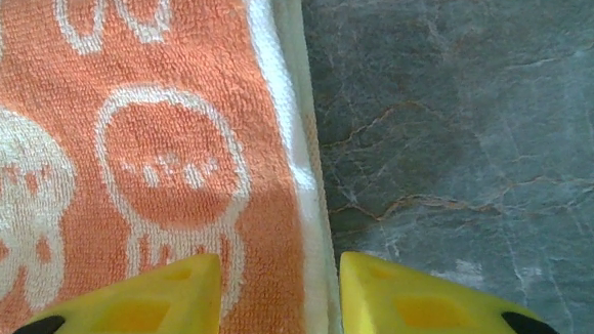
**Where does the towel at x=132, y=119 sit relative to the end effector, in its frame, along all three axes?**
left 4.2 cm, up 2.3 cm and forward 3.4 cm

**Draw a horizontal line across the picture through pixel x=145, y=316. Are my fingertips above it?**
yes

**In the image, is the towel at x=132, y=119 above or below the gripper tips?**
above

